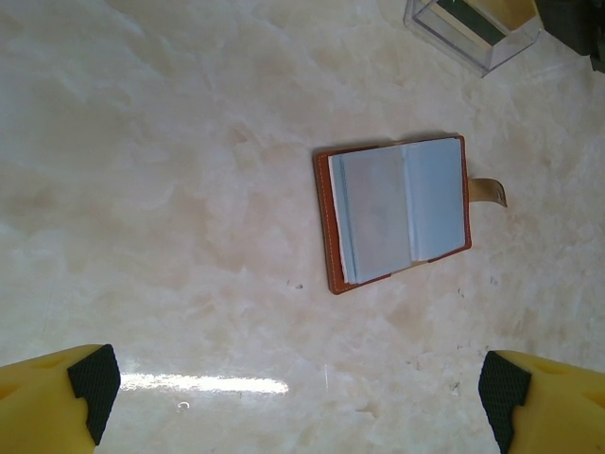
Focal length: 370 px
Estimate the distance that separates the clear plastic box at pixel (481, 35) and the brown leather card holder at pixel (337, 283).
0.252 metres
